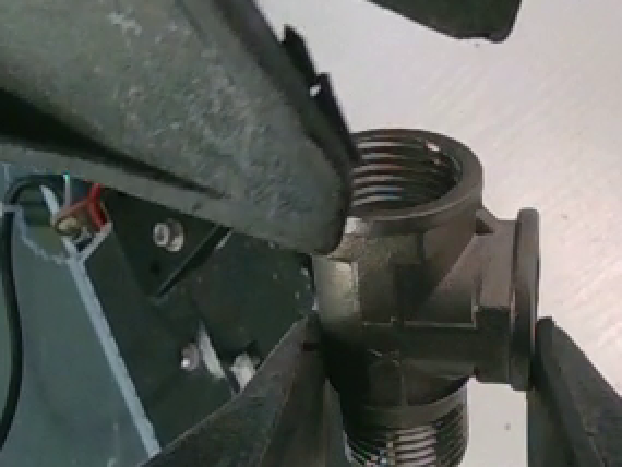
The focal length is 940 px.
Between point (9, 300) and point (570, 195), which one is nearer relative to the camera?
point (570, 195)

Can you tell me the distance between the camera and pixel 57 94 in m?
0.109

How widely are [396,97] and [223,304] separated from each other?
0.120 m

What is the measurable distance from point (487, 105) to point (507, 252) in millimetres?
194

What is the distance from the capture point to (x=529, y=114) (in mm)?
301

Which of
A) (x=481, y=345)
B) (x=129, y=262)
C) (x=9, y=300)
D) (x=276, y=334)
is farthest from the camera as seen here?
(x=9, y=300)

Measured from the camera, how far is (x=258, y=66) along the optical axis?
9.8 cm

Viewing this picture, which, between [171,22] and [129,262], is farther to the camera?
[129,262]

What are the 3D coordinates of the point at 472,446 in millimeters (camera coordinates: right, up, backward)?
(56, -73, -318)

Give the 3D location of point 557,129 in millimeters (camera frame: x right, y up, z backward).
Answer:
(79, 33, -294)

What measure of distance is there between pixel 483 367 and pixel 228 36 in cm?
5.5

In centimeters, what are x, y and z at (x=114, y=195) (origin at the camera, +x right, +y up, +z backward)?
(-8.7, 1.7, -44.3)

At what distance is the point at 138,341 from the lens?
0.441m

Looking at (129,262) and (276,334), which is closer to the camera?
(276,334)

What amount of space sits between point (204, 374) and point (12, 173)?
0.177 metres

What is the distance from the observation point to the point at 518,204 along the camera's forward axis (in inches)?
12.01

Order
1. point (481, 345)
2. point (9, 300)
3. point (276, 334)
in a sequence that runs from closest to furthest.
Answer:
point (481, 345)
point (276, 334)
point (9, 300)

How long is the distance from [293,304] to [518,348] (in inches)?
10.05

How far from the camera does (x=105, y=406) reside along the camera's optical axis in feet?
1.507

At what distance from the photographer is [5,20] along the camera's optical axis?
0.348 ft

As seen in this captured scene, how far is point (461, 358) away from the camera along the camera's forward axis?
4.81 inches

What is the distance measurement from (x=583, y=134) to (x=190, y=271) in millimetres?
191

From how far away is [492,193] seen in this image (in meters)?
0.312
